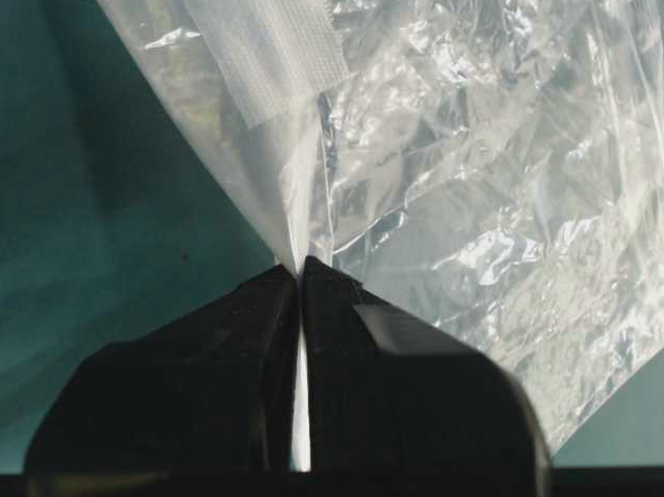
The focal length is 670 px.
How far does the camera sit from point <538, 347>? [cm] 23.1 cm.
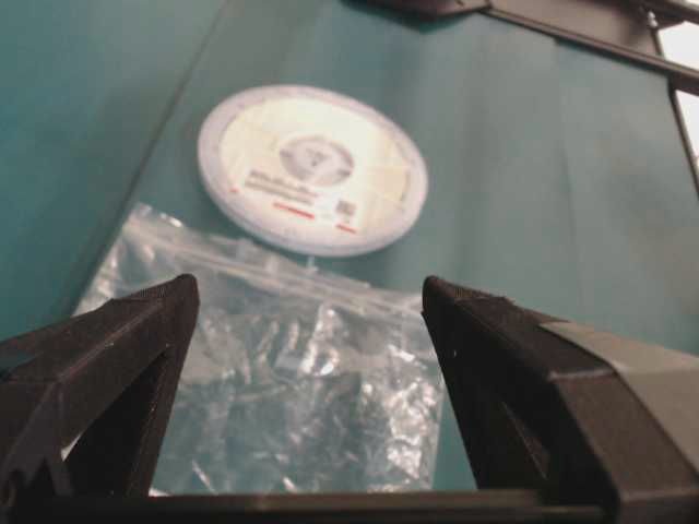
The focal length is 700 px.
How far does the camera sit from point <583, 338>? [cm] 10.1 cm.
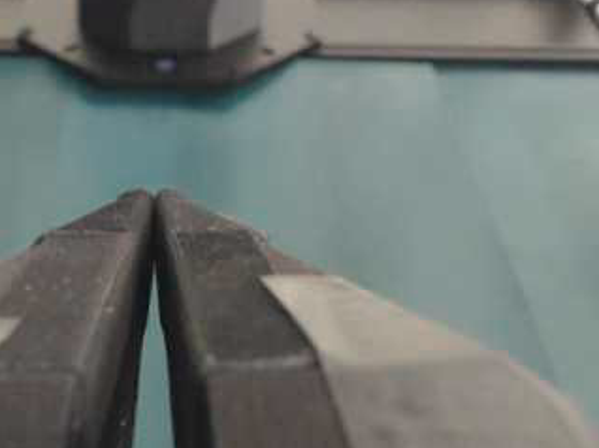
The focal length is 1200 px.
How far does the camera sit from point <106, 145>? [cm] 69.4 cm.
